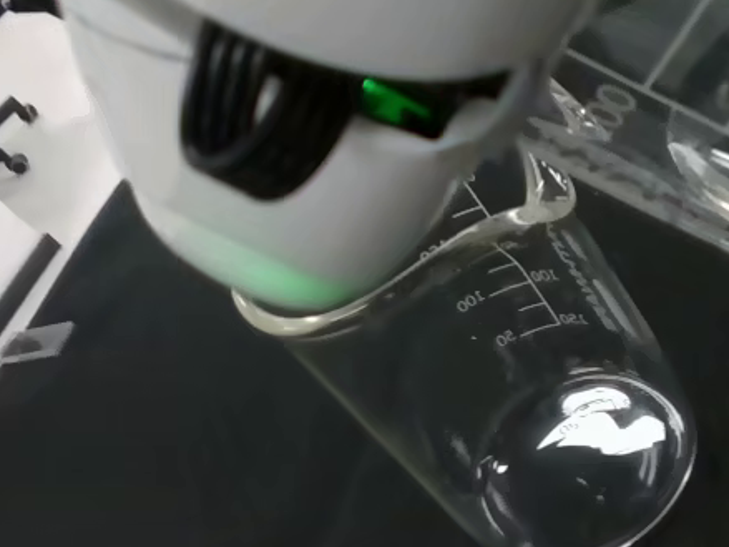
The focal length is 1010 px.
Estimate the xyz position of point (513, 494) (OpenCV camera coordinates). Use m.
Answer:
(0.037, 0.055, 0.252)

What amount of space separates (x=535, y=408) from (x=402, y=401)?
0.05 meters

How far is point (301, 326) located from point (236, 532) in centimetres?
14.2

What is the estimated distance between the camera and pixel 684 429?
9.28 inches

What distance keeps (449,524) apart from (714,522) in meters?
0.07

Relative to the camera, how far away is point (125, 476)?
35.7 centimetres

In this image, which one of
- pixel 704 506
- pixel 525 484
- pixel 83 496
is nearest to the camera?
pixel 704 506

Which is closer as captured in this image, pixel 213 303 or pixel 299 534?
pixel 299 534

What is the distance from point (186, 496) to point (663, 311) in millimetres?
163

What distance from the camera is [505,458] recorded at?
260 mm

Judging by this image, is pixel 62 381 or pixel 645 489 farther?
pixel 62 381

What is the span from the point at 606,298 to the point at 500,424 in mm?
47

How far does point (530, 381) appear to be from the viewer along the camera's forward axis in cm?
25.4

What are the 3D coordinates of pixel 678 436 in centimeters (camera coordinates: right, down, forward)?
(7.3, 3.8, 23.5)

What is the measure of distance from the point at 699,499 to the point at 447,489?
0.06m

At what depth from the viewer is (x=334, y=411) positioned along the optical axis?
0.32 m

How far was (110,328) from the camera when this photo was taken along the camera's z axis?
43.6 centimetres

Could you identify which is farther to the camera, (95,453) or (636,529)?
(95,453)

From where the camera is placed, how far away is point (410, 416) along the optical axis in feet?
0.75

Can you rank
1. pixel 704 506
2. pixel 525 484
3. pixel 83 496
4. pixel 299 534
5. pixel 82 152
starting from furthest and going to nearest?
pixel 82 152 → pixel 83 496 → pixel 299 534 → pixel 525 484 → pixel 704 506

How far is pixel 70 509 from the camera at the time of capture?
363 mm

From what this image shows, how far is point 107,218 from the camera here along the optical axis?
1.700ft

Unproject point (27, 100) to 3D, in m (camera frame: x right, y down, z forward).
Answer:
(-0.955, -0.491, 2.928)
